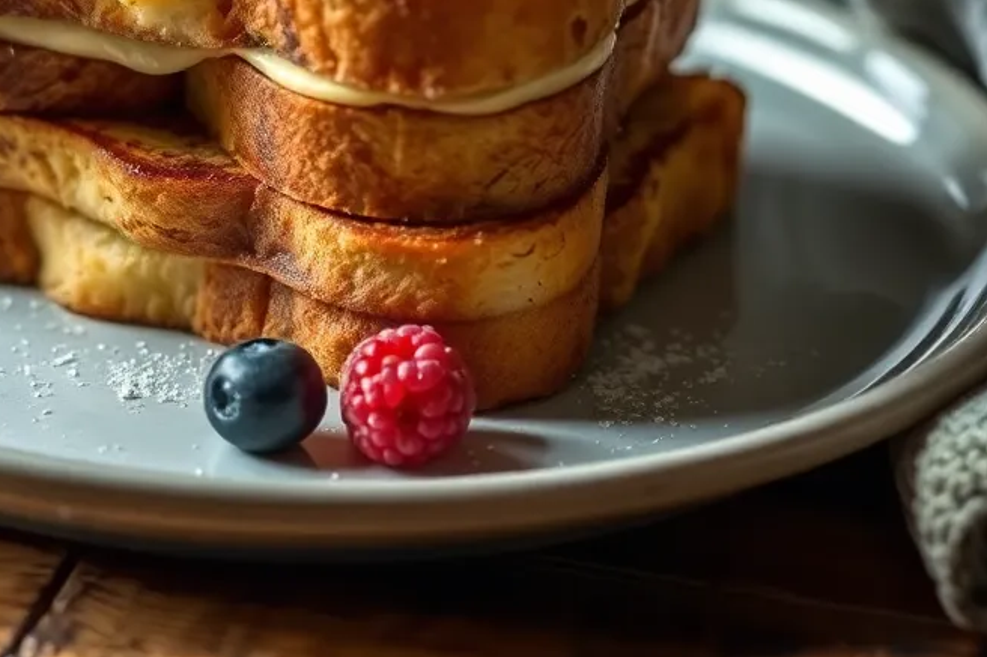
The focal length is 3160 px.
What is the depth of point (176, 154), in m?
0.402
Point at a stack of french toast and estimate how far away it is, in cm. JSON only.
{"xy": [279, 47], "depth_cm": 39.0}
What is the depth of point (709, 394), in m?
0.389
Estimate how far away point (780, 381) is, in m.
0.393
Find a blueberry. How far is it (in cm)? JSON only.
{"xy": [265, 396], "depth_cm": 36.7}
